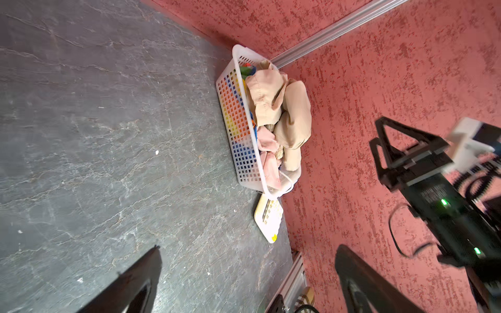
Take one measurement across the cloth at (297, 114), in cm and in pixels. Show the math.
Actual size ≈ 19.9 cm
Endpoints: (283, 165), (305, 86)
Size in pixels = sqrt((305 - 283)^2 + (165 - 86)^2) = 82 px
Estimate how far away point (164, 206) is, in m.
0.308
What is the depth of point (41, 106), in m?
0.209
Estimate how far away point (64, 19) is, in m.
0.240
